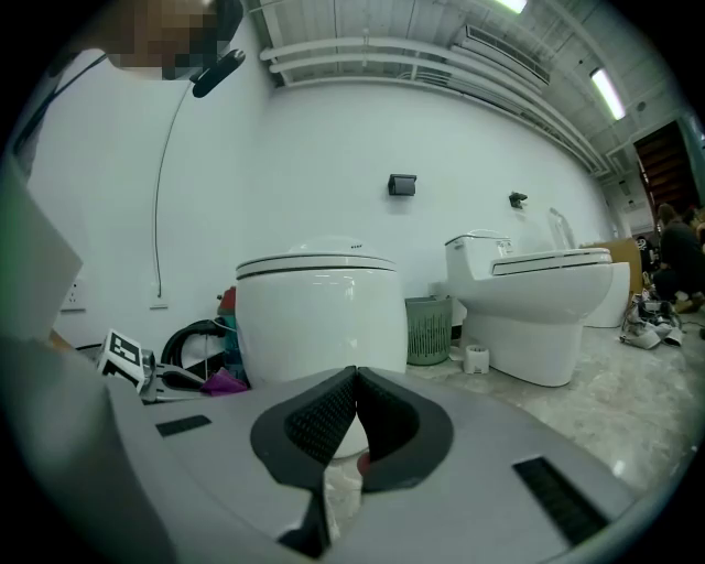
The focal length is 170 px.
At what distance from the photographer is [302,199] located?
1.067 m

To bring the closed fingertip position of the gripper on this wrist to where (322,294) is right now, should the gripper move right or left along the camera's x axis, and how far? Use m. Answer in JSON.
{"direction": "left", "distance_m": 0.035}

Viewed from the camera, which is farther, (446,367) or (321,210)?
(321,210)

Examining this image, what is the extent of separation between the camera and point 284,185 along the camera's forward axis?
1.070 meters

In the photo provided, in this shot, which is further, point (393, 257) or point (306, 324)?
point (393, 257)

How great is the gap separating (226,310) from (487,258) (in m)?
1.234

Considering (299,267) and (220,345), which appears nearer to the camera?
(299,267)

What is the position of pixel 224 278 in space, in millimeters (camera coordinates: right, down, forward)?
(-813, -35, 873)

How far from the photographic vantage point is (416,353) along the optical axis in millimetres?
726

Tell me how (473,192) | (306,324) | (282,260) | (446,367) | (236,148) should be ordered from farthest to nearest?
(473,192) > (236,148) > (446,367) > (282,260) > (306,324)

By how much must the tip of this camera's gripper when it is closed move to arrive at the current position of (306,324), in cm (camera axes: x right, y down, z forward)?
(-5.0, -0.5, 8.1)

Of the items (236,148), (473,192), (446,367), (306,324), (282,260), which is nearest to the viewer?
(306,324)

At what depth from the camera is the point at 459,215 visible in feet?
3.510

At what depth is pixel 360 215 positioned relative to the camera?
1.064 metres

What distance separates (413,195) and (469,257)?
64.0cm

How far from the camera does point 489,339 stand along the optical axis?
0.614 m

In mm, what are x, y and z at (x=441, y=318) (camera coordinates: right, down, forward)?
(396, 163, 714)

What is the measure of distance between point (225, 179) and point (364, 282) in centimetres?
124.7

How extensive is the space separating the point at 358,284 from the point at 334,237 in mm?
570

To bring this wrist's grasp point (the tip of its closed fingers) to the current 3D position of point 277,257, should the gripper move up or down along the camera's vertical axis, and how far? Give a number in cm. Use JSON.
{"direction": "up", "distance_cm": 8.9}

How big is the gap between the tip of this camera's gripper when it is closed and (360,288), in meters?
0.119

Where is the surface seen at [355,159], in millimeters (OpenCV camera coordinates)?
(-4, -936, 1077)

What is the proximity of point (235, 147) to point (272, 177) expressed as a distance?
1.218 feet

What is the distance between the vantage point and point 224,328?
583 mm

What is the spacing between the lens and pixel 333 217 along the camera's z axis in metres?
1.063

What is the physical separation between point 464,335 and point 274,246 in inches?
50.85

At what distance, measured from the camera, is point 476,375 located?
1.827 feet
